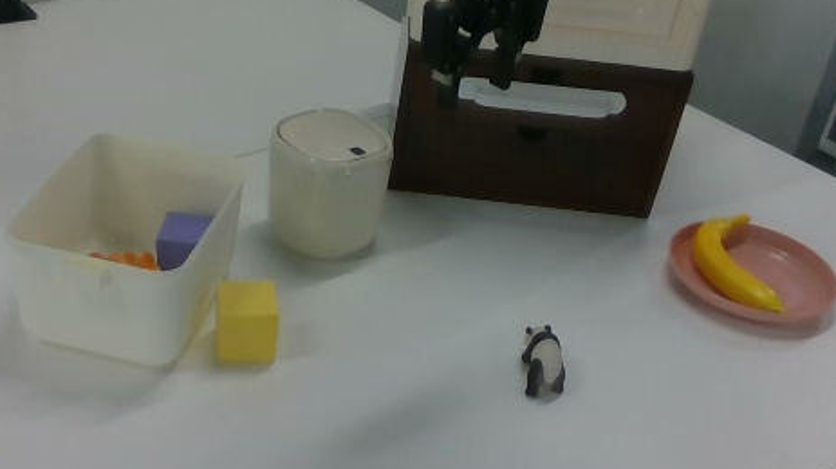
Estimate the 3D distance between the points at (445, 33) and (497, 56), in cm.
11.4
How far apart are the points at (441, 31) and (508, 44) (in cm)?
11.0
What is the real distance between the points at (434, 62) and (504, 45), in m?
0.10
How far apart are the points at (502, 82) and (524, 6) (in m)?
0.07
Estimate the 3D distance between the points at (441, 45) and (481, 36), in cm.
4.4
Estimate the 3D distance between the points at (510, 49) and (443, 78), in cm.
8.0
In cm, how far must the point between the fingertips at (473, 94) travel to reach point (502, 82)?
3.4
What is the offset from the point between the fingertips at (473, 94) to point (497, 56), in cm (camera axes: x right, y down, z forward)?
2.3, -3.7, 0.7
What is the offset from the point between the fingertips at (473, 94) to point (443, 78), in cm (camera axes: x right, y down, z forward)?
-3.4, -1.0, -3.9
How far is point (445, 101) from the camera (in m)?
1.00
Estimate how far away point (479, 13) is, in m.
0.96
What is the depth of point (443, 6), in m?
0.94
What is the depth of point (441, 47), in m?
0.95
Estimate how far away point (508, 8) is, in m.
0.98
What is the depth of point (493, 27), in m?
0.99
